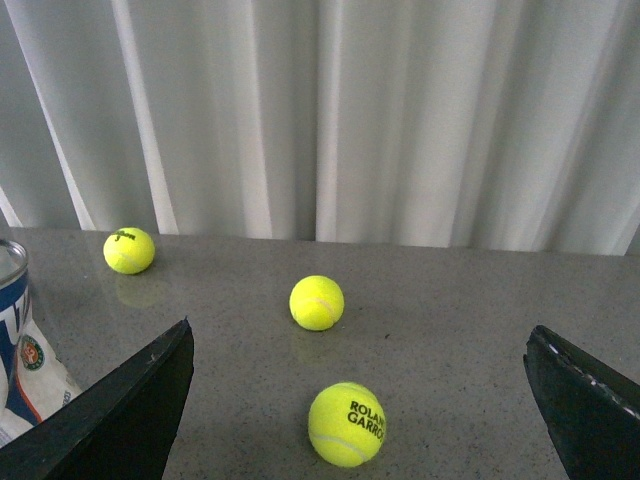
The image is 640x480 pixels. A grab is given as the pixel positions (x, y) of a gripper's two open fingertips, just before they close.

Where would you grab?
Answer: [[97, 256], [160, 249]]

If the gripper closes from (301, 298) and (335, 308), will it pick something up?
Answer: No

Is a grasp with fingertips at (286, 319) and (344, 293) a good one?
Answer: Yes

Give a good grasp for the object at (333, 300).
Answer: [[284, 305], [349, 305]]

